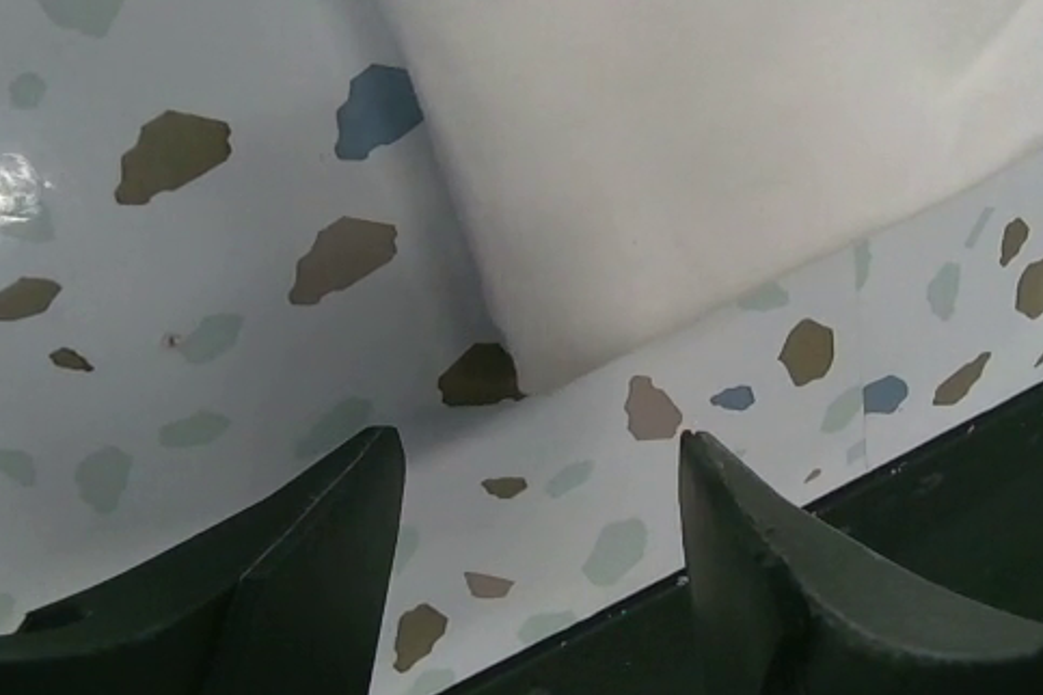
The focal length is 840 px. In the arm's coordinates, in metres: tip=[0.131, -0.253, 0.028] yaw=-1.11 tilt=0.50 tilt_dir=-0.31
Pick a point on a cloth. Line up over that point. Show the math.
Cloth: pixel (722, 24)
Spot straight below the gripper: (500, 379)
Error right in the image ~ 0.036 m
Error up in the image ~ 0.067 m
Image right, in the arm's axes = (cos(yaw), sin(yaw)) = (cos(-1.11), sin(-1.11)) = (0.445, -0.896)
Image up, in the arm's axes = (-sin(yaw), cos(yaw)) = (0.896, 0.445)
Move = error right * image right + error up * image up = 0.036 * (0.445, -0.896) + 0.067 * (0.896, 0.445) = (0.076, -0.002) m
Goal = tip + move = (0.131, -0.253) + (0.076, -0.002) = (0.207, -0.255) m
Distance to move = sqrt(0.076**2 + (-0.002)**2) = 0.076 m
Lined up before moving (within 0.02 m)? 0.076 >= 0.02, so no
